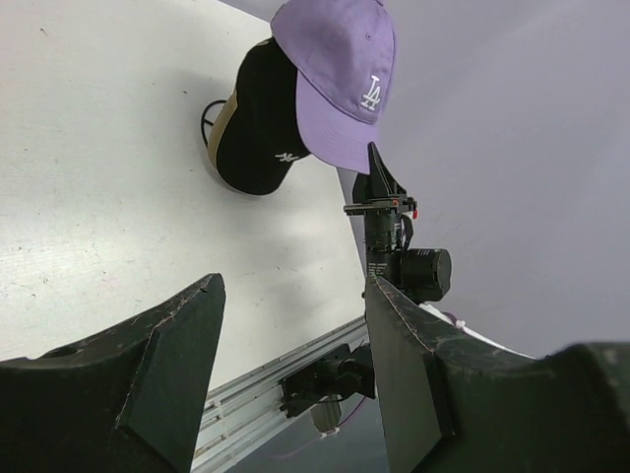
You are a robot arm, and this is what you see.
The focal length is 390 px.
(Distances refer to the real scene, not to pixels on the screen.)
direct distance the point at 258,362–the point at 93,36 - 558mm
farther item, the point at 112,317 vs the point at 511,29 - the point at 511,29
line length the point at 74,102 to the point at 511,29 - 763mm
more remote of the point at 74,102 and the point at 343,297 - the point at 343,297
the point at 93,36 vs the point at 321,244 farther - the point at 321,244
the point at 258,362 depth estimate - 650mm
